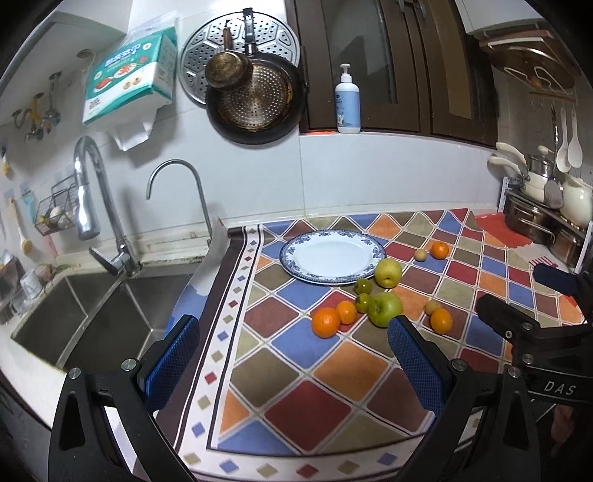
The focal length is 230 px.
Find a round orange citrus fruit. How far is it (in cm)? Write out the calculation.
Location: (347, 310)
Endpoints: (342, 300), (351, 323)
Apparent size = sqrt((351 - 342)^2 + (323 - 300)^2) = 25 px
Real size: about 3.5 cm
Distance from the camera = focal length * real size / apparent size = 230 * 3.5 / 25 = 32.2 cm
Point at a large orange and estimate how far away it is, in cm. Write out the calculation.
Location: (326, 318)
Endpoints: (311, 322), (340, 322)
Apparent size = 340 - 311 = 29 px
Real size: about 3.8 cm
Distance from the camera = focal length * real size / apparent size = 230 * 3.8 / 29 = 30.1 cm
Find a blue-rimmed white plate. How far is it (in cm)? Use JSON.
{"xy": [328, 256], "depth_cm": 47.3}
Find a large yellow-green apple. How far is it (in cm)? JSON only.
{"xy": [386, 305], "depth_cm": 27.6}
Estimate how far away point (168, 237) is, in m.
0.577
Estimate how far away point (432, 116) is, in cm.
50.7
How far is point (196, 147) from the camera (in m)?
0.476
